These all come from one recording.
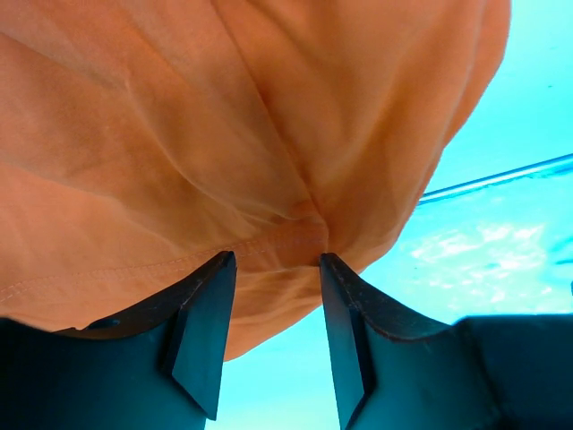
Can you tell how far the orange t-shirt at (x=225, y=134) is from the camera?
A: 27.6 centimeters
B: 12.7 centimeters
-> B
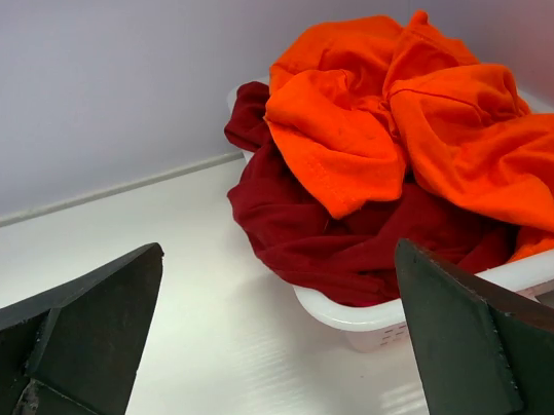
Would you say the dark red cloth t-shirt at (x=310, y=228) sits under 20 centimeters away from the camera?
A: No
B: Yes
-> A
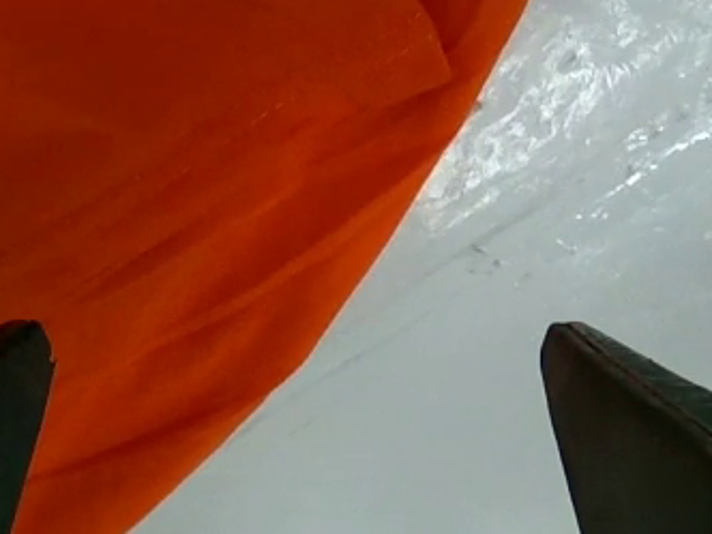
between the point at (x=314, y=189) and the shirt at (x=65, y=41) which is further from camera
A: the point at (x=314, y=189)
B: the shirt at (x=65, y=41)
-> A
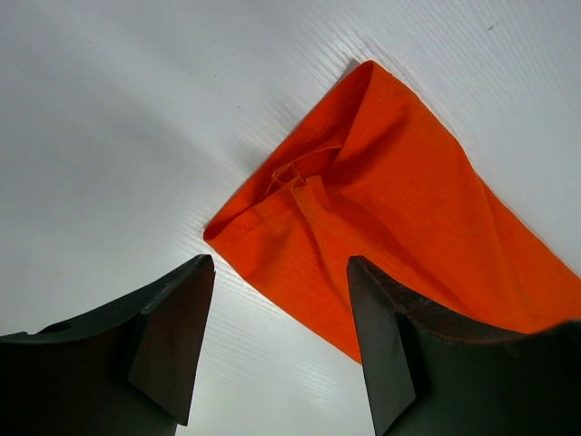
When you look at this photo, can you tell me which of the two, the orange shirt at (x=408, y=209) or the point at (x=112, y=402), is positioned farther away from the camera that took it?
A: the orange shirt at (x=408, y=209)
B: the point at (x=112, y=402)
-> A
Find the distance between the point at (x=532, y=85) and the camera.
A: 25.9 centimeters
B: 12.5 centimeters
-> A
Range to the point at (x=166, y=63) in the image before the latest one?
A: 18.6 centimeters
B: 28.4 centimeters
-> A
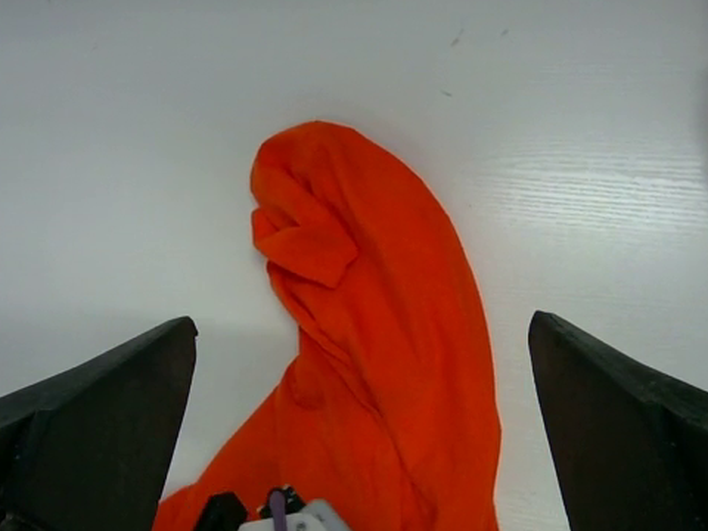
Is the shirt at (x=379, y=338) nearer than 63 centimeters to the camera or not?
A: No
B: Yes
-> B
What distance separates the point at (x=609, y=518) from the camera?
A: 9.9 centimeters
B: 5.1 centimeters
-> A
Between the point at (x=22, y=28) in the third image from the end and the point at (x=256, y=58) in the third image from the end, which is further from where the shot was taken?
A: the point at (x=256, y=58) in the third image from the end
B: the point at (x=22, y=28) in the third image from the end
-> A
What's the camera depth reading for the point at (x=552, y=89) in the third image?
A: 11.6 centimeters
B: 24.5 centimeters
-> B
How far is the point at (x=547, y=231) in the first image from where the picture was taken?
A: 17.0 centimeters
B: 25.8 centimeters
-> A
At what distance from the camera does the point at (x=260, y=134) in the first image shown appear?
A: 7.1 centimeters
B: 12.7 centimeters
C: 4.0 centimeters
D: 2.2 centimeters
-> B
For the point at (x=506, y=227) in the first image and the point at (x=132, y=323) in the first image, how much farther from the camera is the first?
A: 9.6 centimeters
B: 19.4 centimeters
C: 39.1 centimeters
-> A
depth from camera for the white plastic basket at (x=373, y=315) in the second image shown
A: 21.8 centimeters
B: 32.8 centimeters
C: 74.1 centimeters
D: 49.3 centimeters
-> A
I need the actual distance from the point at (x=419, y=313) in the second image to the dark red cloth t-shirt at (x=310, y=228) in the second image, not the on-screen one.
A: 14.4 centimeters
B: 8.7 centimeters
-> A
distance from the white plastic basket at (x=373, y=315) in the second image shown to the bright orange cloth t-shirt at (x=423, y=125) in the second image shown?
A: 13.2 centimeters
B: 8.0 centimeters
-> A
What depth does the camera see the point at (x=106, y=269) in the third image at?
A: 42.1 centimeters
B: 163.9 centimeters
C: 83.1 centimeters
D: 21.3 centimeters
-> D
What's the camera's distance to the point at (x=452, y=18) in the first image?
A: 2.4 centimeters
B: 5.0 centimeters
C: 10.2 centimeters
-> C
